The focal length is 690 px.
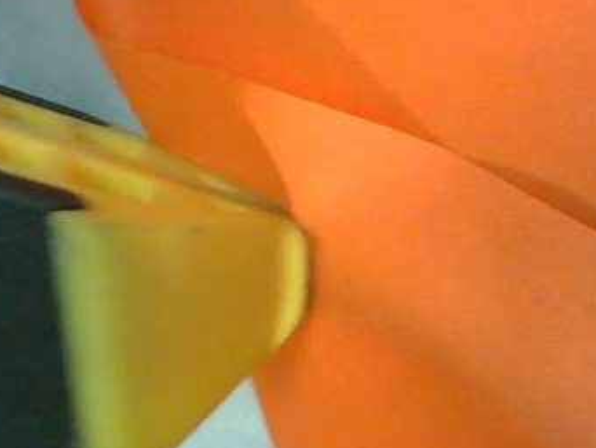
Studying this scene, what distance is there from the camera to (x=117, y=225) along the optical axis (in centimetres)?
6.3

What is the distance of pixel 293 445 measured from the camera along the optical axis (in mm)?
106

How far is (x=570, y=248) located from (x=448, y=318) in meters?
0.016

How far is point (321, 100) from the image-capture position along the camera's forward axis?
0.288ft

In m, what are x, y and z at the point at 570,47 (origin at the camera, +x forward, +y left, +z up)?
(0.071, -0.026, 0.017)

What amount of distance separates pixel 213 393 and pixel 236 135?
37 mm

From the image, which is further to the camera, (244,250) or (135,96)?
(135,96)

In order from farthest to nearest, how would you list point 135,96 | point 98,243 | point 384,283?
point 135,96, point 384,283, point 98,243

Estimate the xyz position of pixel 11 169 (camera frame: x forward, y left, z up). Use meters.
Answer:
(0.067, 0.029, 0.006)

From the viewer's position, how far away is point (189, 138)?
103mm

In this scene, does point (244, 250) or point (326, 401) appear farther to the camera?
point (326, 401)

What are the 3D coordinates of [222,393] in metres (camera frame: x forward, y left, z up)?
(0.081, 0.009, -0.020)

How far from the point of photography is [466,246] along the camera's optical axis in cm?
8.1

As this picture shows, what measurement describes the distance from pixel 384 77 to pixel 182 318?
3.6 cm

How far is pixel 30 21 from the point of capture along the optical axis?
0.398ft

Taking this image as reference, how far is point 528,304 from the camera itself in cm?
7.9

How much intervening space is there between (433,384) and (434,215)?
2.2cm

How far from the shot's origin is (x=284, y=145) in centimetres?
9.2

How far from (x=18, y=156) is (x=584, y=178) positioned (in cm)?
6.0

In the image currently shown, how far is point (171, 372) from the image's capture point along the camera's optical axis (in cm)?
7.2

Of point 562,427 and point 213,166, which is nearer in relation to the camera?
point 562,427

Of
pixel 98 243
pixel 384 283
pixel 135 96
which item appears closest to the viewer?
pixel 98 243
